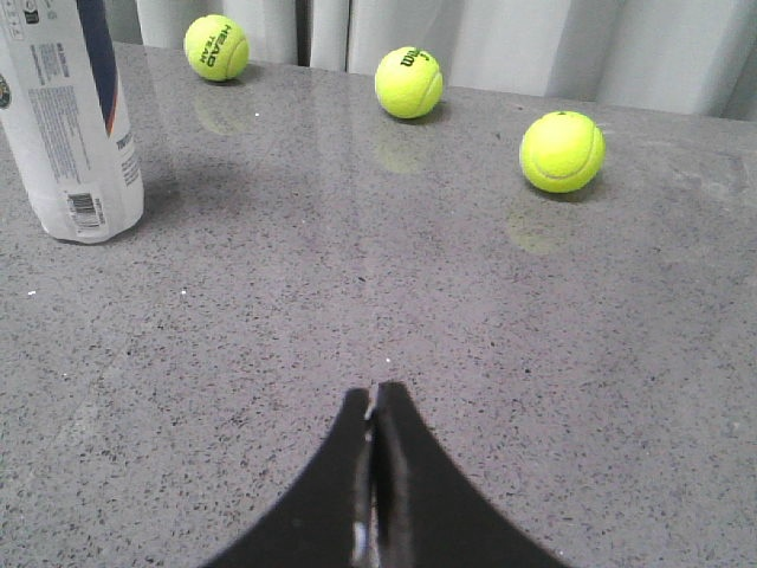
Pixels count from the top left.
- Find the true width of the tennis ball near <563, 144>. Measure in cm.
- 6.5 cm
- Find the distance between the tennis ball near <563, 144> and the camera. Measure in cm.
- 46.6 cm
